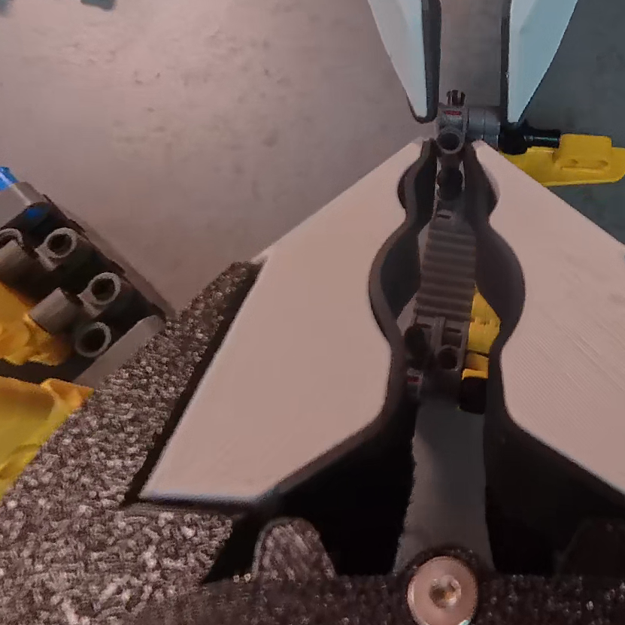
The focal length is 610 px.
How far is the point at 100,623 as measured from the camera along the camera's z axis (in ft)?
0.214

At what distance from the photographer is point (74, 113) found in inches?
8.12

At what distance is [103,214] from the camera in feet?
0.641

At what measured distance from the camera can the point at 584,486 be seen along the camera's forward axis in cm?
6.5

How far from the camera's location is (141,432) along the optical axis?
0.080m

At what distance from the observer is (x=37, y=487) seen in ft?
0.253

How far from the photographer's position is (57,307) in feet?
0.474

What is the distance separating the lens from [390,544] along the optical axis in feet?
0.514
